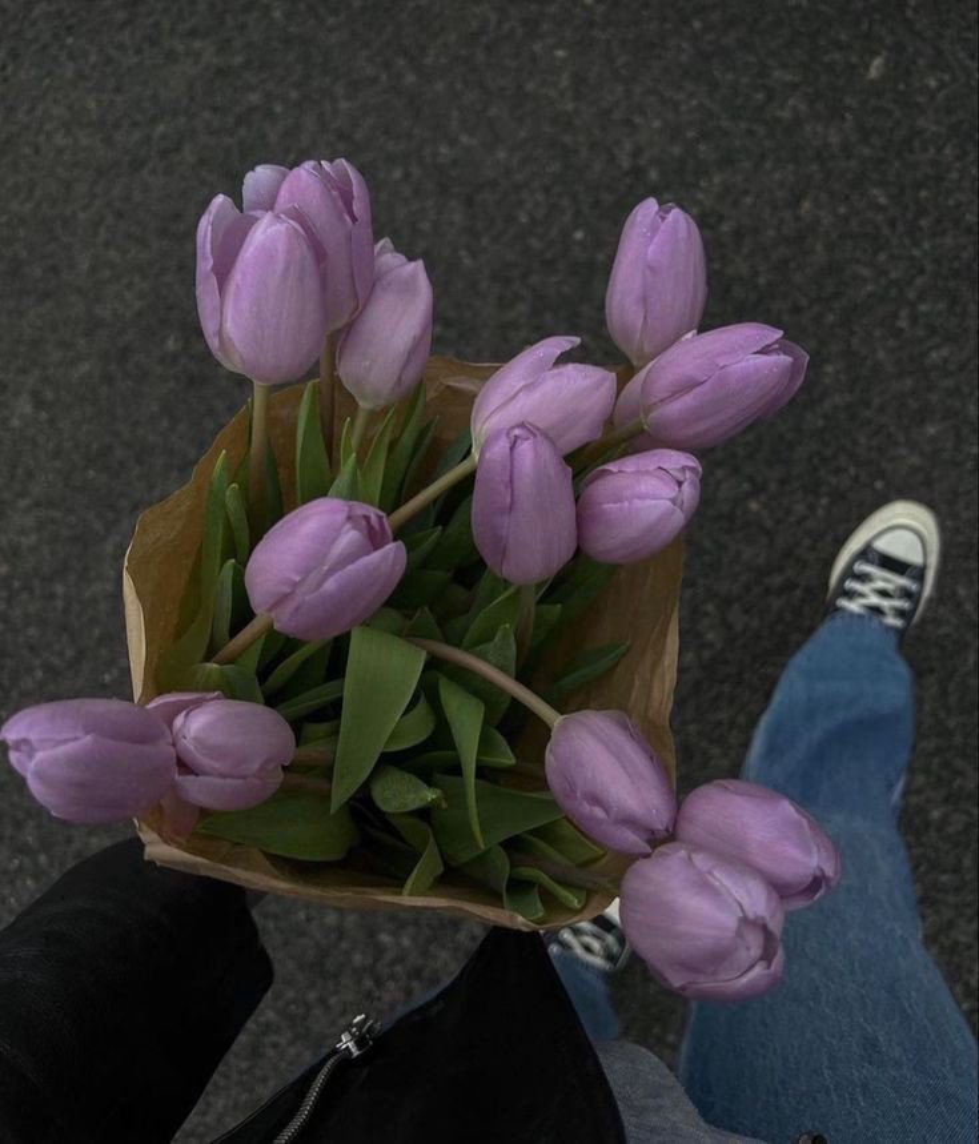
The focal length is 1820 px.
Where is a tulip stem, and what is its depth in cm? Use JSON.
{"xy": [490, 677], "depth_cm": 64.8}
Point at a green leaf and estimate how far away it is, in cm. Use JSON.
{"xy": [372, 703], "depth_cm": 65.3}
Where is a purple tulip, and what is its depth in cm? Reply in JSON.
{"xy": [713, 385], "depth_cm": 60.4}
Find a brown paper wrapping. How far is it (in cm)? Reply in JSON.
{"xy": [602, 625], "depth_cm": 73.4}
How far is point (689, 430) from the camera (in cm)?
62.0
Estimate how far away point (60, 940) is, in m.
0.797
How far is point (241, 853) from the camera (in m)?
0.680
